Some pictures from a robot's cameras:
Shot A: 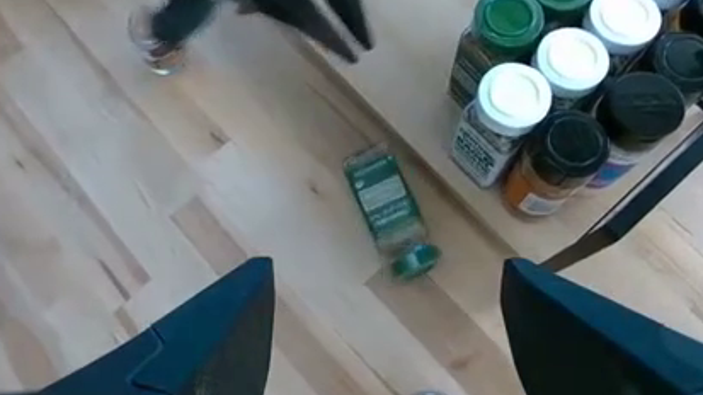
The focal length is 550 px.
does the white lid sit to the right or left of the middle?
Right.
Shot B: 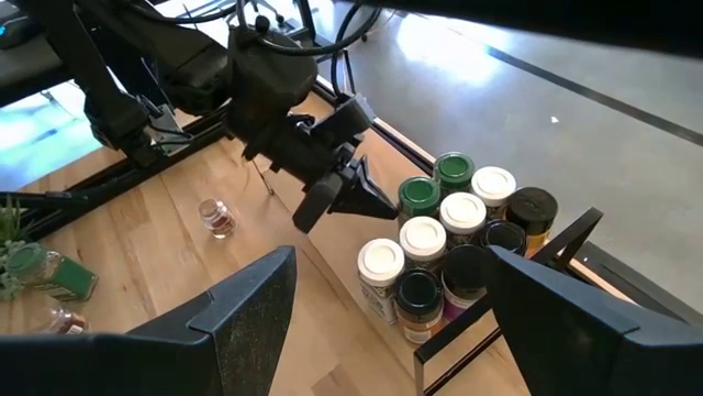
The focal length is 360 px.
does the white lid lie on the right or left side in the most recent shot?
Right.
